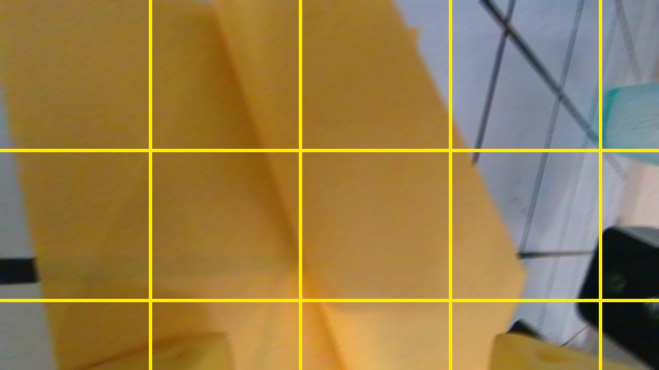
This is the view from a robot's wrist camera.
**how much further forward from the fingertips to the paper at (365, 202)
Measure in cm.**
1.0 cm

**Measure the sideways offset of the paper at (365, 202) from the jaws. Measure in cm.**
right 0.1 cm

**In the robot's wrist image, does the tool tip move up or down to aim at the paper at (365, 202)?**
up

